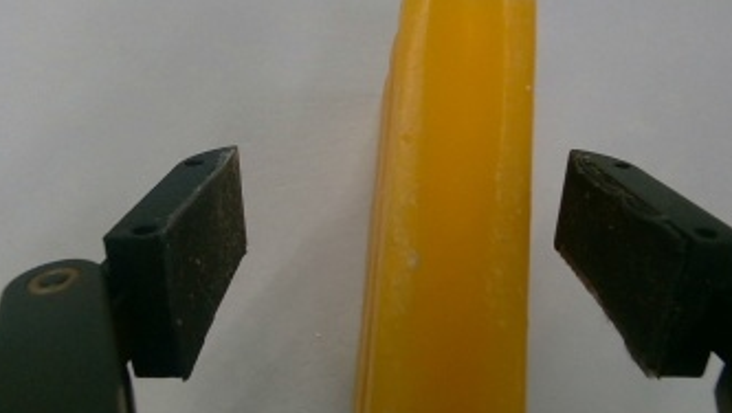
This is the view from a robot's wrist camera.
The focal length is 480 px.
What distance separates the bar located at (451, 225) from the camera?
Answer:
9.1 centimeters.
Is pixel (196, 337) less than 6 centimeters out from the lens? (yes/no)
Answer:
No.
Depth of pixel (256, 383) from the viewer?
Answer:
15.2 centimeters.
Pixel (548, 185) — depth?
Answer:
16.4 centimeters.
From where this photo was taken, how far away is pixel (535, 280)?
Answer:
15.9 centimeters.
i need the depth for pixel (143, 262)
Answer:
7.3 centimeters.
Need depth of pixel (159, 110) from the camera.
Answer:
16.4 centimeters.
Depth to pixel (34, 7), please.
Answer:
16.8 centimeters.
